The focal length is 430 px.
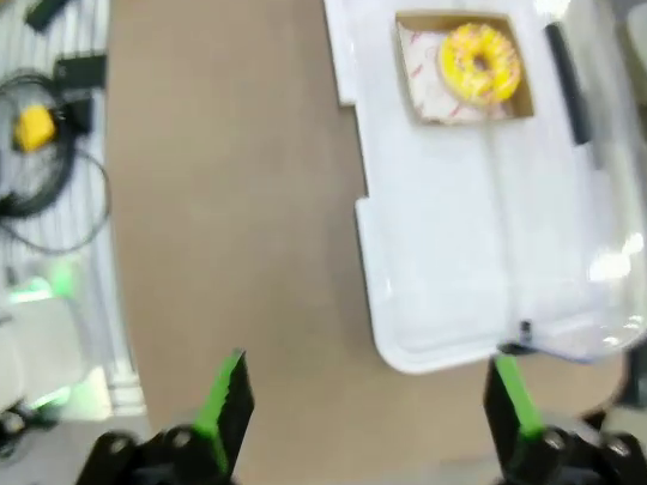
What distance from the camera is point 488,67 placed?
0.427 meters

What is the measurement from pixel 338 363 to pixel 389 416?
0.278 feet

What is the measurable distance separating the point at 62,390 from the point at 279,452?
0.355 m

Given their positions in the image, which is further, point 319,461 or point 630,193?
point 319,461

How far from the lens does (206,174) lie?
0.439m

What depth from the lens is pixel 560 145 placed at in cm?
45.9

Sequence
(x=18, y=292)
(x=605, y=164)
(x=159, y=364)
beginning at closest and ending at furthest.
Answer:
(x=605, y=164) → (x=159, y=364) → (x=18, y=292)

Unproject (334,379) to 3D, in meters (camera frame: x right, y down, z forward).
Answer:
(0.011, 0.144, 0.443)

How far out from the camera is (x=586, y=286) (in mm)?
457

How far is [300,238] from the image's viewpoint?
44.4cm

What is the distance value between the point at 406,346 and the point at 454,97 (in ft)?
0.897

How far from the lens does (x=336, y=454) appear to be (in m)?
0.440

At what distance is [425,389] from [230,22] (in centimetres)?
46.6

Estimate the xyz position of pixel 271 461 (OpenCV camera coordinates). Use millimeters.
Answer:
(-60, 241, 435)

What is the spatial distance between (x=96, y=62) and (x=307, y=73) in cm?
35.8

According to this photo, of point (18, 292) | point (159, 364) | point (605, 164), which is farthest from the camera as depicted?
point (18, 292)

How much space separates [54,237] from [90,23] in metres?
0.348

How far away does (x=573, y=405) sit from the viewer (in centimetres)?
46.1

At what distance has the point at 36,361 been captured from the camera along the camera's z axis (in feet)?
1.414

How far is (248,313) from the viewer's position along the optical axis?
439 millimetres

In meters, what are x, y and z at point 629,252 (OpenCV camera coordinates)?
(0.235, 0.008, 0.276)

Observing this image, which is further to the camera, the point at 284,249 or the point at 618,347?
the point at 284,249

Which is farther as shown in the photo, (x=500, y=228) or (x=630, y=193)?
(x=500, y=228)
